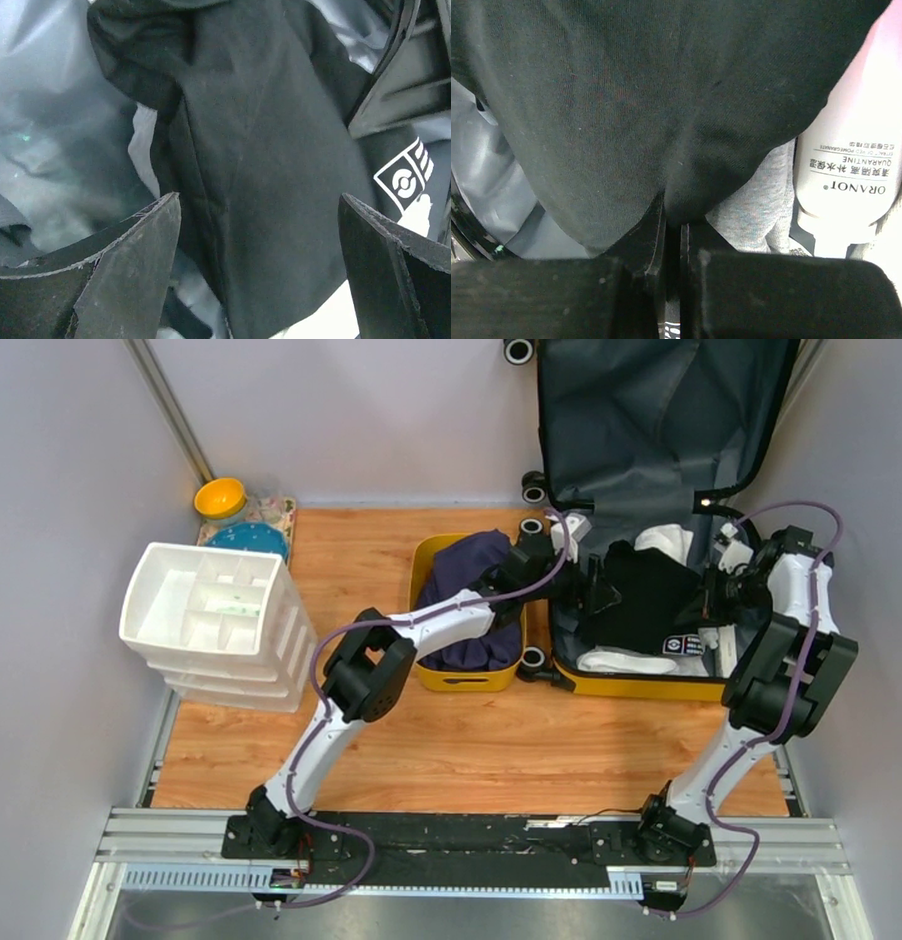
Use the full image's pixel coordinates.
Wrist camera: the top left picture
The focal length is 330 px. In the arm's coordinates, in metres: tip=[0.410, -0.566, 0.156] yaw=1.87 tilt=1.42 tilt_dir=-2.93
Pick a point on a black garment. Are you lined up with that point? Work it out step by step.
Black garment: at (259, 127)
Going straight down, the gripper lands at: (220, 225)
Gap right in the picture: about 0.013 m
Gap up in the picture: about 0.056 m
Picture right, in the arm's axes = (cos(yaw), sin(yaw)) = (cos(1.87), sin(1.87)) = (-0.295, 0.956)
Picture up, in the arm's axes = (-sin(yaw), cos(yaw)) = (-0.956, -0.295)
Move = gap right * picture right + gap up * picture up = 0.013 * (-0.295, 0.956) + 0.056 * (-0.956, -0.295) = (-0.057, -0.004) m
New position = tip + move = (0.410, -0.566) + (-0.057, -0.004) = (0.353, -0.570) m
Distance to move = sqrt((-0.057)^2 + (-0.004)^2) = 0.057 m
Lined up (within 0.02 m)? 0.057 >= 0.02, so no
